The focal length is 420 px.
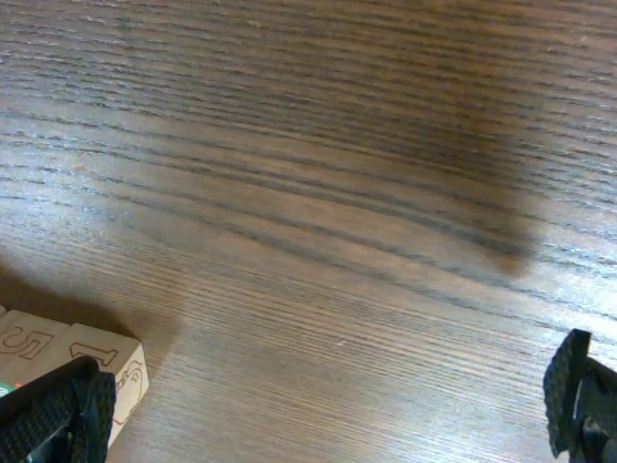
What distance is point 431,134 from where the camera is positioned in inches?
3.77

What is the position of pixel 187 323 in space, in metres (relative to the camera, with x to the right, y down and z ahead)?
(-0.044, 0.033, 0.151)

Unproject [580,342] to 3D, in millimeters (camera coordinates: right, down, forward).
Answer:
(58, 24, 88)

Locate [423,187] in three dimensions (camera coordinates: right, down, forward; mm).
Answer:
(28, -11, 103)

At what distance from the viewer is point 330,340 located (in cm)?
13.8

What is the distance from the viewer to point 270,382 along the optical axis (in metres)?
0.158

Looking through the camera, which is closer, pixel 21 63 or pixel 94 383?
pixel 94 383

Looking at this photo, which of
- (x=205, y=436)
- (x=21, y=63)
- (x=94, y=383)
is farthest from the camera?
(x=205, y=436)

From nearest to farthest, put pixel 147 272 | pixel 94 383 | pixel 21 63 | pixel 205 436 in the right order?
pixel 94 383 → pixel 21 63 → pixel 147 272 → pixel 205 436

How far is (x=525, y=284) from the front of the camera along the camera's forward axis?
111 millimetres

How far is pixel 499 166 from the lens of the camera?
0.315 feet

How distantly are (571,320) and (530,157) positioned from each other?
0.167 feet

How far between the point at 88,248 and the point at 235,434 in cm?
10.2

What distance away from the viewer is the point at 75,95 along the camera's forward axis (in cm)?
11.2

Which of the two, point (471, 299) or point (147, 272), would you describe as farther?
point (147, 272)

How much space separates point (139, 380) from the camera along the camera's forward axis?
16.8cm

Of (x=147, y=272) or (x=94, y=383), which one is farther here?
(x=147, y=272)

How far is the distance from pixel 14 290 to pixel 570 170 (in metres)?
0.193

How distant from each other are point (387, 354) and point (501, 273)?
0.151 ft

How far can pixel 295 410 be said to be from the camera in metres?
0.164

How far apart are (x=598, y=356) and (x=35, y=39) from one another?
0.175 meters

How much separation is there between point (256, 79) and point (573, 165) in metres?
0.075

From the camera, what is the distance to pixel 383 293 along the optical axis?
0.123 m
